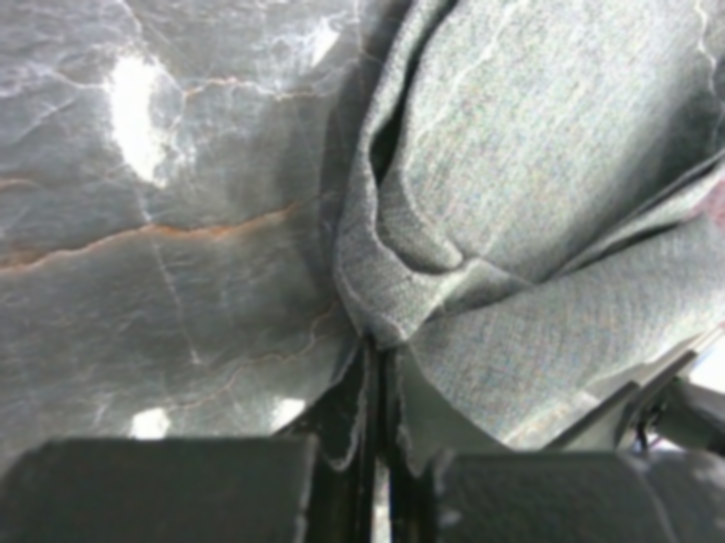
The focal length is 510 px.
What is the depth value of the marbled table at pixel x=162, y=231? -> Approximately 101 millimeters.
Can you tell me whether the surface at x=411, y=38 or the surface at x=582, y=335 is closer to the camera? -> The closer one is the surface at x=411, y=38.
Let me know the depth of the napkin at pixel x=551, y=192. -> Close to 191 millimeters.
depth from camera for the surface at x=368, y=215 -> Around 125 millimeters.
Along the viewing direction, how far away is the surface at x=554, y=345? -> About 171 millimeters.
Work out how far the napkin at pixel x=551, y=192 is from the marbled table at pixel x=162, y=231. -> Best guess: 145 millimeters.
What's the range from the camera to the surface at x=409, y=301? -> It's 128 millimeters away.
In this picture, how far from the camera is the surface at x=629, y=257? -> That's 217 millimeters.
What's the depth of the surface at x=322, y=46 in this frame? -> Estimated at 107 millimeters.
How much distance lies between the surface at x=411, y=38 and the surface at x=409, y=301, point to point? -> It comes to 62 millimeters.
